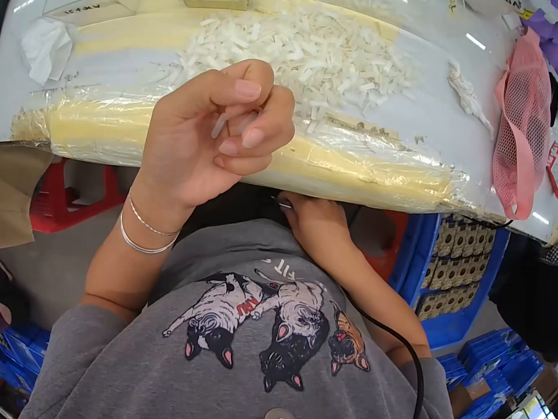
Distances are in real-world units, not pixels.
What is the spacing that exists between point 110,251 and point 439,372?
1.390ft

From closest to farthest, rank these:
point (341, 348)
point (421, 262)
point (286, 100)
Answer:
point (286, 100)
point (341, 348)
point (421, 262)

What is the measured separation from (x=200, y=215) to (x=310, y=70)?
1.029 feet

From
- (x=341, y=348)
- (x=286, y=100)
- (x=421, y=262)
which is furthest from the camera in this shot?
(x=421, y=262)

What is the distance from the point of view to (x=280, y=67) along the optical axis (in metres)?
0.207

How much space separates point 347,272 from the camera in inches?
12.96

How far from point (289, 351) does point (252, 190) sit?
11.08 inches

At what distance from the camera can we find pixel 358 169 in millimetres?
256

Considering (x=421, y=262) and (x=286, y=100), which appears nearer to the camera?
(x=286, y=100)

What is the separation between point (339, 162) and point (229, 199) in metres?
0.232

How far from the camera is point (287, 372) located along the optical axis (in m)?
0.183

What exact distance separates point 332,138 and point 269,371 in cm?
22.6

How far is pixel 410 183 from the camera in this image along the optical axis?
0.268 meters

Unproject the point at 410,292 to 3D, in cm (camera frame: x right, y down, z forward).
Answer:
(33.6, 20.1, 55.2)

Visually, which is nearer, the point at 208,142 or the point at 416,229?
the point at 208,142

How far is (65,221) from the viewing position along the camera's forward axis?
557mm

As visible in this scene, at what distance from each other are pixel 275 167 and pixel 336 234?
0.448 ft

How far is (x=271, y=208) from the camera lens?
1.341 ft

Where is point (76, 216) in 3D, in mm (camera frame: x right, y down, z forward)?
(-631, 13, 605)

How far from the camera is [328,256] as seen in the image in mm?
333

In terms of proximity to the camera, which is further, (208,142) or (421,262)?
(421,262)

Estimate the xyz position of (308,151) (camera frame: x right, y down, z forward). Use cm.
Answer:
(2.9, -5.7, 24.6)

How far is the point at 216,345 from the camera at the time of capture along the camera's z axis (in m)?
0.174
